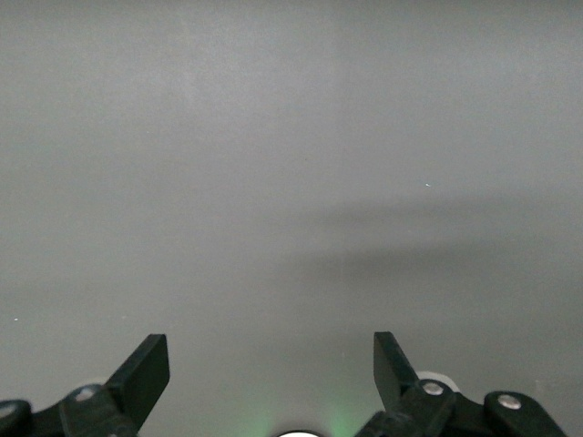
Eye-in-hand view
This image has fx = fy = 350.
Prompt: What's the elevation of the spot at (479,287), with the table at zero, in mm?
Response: ~0 millimeters.

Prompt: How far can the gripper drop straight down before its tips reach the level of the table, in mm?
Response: ~404 millimeters.

